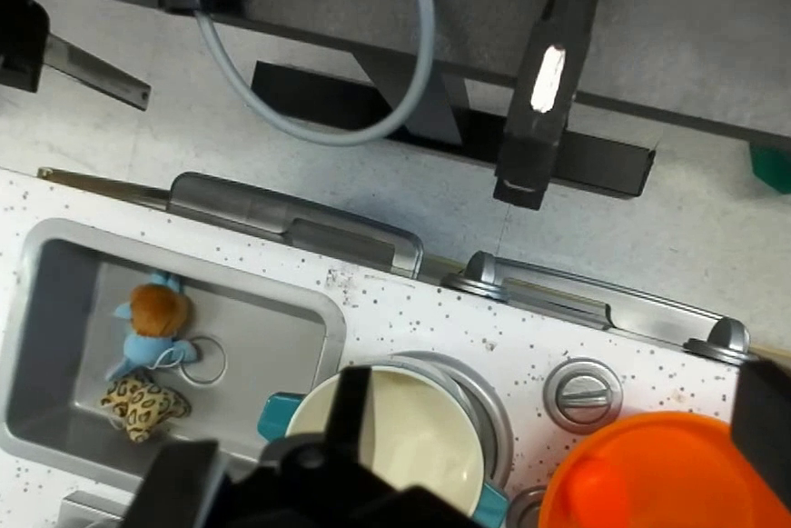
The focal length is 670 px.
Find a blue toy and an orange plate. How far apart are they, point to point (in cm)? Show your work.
Blue toy: at (156, 309), depth: about 52.7 cm
Orange plate: at (665, 462), depth: about 44.5 cm
Gap in the image plane: about 38.8 cm
Depth gap = 52.7 - 44.5 = 8.2 cm
Total distance = sqrt(gap in the image plane^2 + depth gap^2) = sqrt(38.8^2 + 8.2^2) = 39.7 cm
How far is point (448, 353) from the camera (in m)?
0.482
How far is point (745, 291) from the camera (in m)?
1.010
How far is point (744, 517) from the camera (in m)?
0.439
